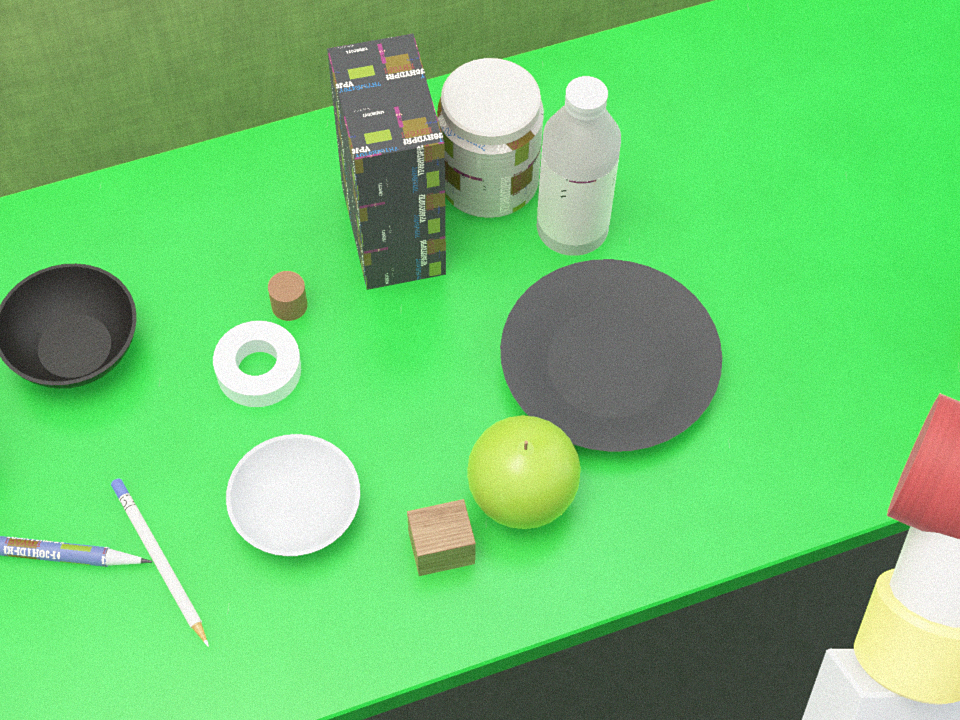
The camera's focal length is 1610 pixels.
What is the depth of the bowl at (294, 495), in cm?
115.0
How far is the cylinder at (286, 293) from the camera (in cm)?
125.6
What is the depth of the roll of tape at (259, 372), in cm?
129.2
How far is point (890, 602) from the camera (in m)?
0.832
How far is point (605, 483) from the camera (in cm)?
119.4
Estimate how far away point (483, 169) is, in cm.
124.8
